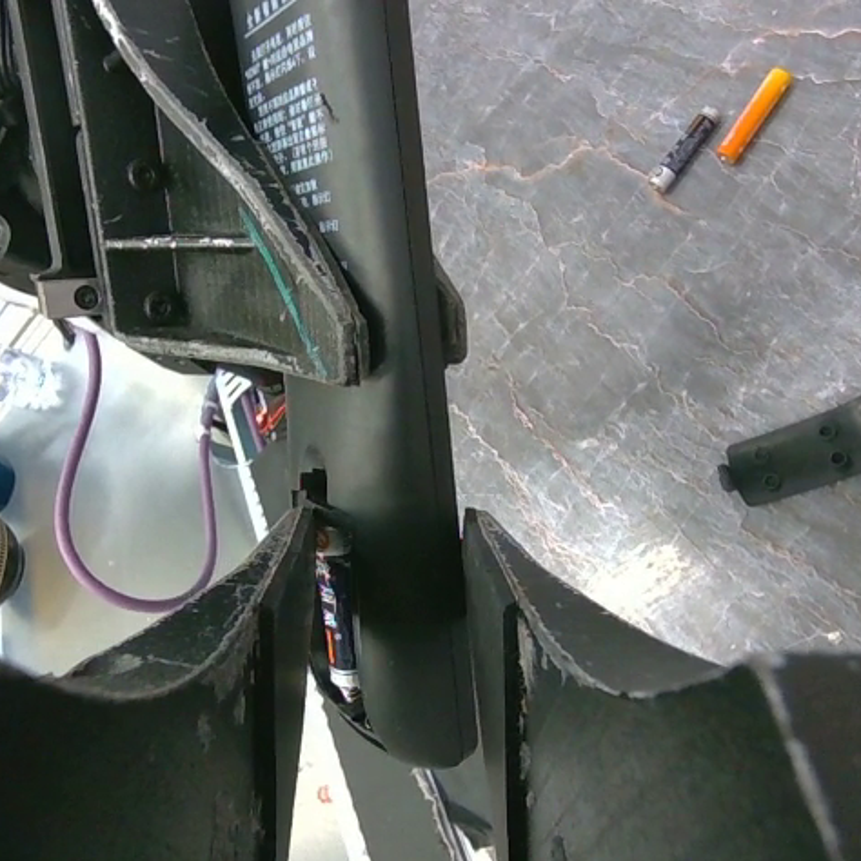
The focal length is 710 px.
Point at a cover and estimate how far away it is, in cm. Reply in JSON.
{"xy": [807, 449], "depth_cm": 27.4}
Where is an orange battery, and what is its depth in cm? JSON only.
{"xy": [752, 111], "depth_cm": 31.8}
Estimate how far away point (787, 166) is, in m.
0.31
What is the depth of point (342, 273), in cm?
12.5
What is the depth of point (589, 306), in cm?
35.7
